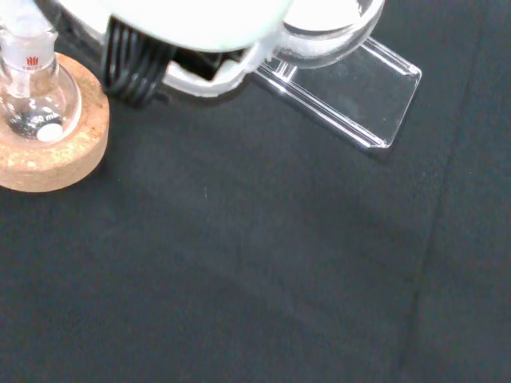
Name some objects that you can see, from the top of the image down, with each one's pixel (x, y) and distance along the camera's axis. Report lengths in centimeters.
1. clear plastic tray: [365, 97]; 38.7 cm
2. glass round-bottom flask: [51, 111]; 25.3 cm

